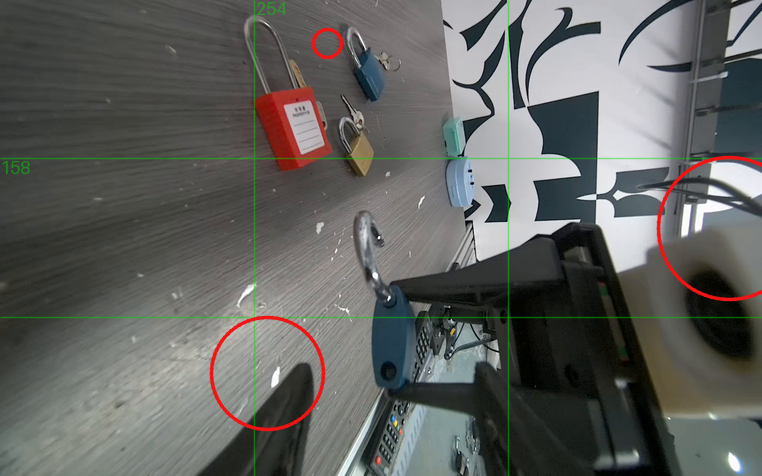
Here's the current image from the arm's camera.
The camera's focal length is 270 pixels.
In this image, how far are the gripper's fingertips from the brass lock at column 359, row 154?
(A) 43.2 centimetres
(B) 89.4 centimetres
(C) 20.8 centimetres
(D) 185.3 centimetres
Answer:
(C)
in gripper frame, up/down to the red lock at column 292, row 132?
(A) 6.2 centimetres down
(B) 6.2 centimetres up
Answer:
(B)
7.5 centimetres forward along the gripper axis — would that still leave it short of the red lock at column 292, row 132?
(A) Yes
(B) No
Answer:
(A)
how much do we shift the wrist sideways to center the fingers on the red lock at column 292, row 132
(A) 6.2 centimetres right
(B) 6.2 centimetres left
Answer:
(B)
